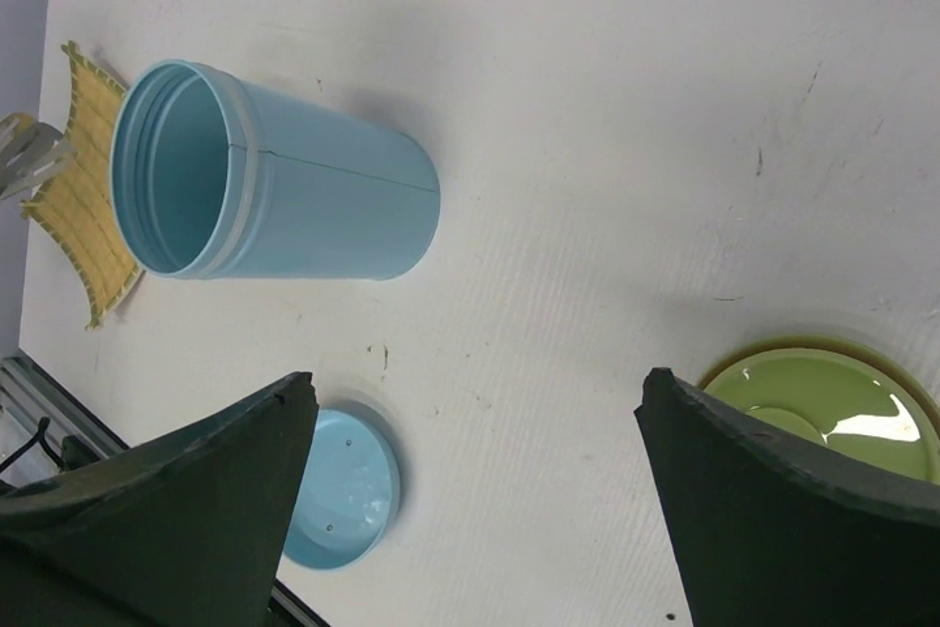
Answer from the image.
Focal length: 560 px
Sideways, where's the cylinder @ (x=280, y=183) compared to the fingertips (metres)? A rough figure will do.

left: 0.09 metres

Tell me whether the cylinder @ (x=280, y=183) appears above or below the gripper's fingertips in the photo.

above

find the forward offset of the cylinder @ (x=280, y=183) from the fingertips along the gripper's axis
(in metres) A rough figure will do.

~0.13 metres

